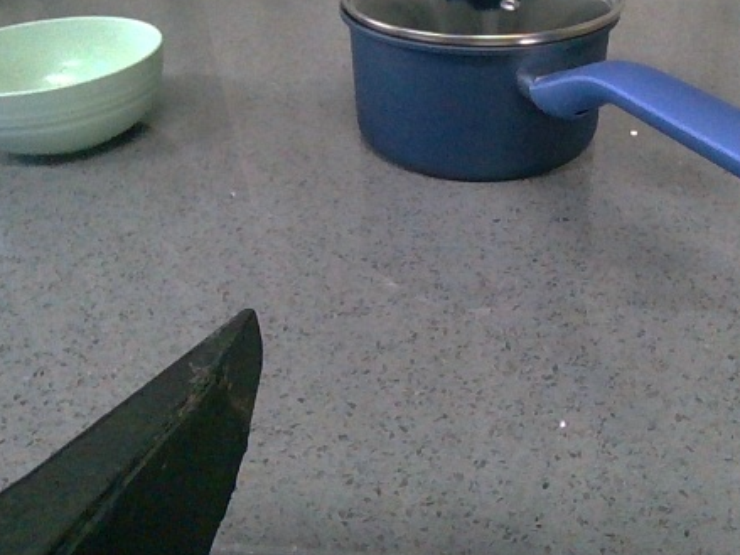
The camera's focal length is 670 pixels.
Q1. How far ahead of the fingertips is the pot at (x=486, y=76), measured along the gripper's pointing direction, in metres? Digits only.
A1. 0.258

